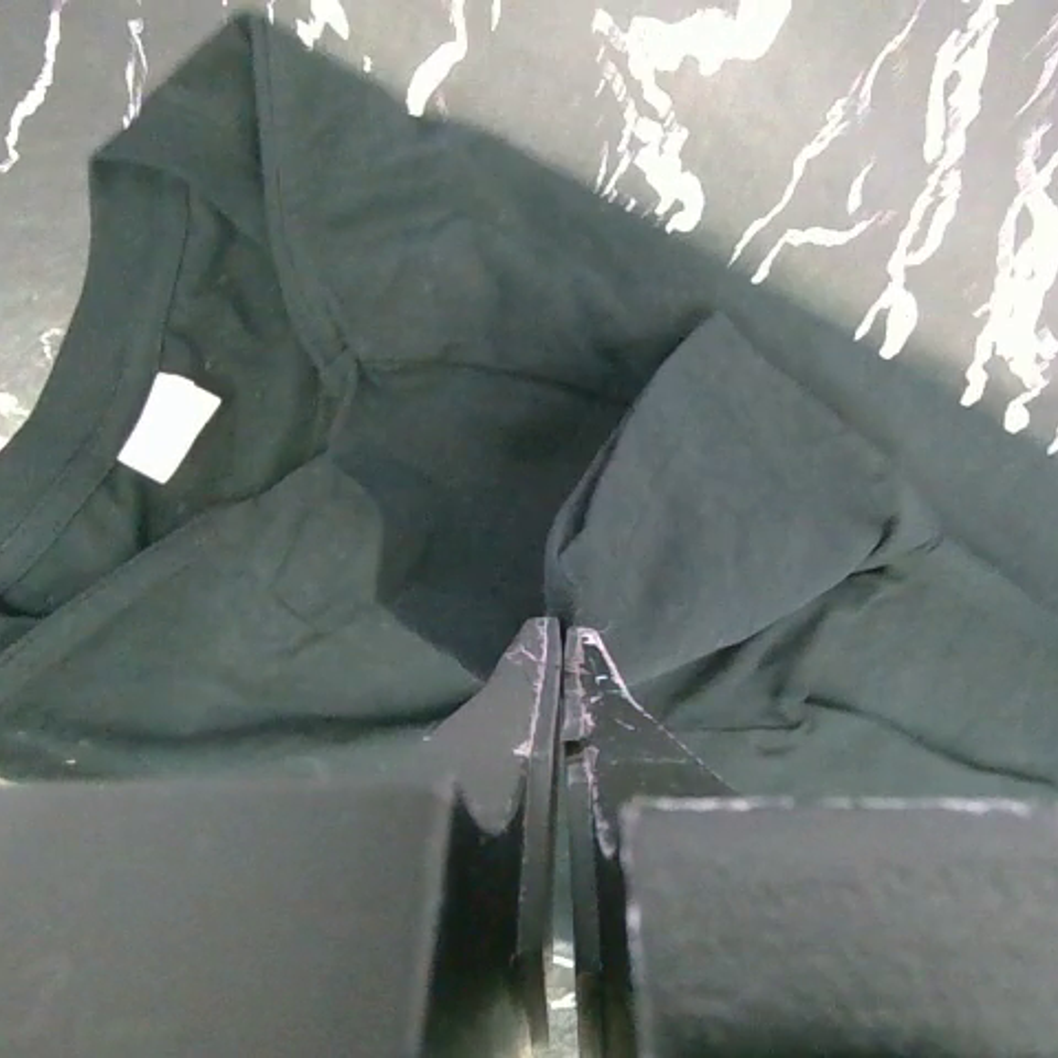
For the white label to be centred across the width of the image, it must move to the right.
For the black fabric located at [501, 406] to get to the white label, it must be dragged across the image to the left.
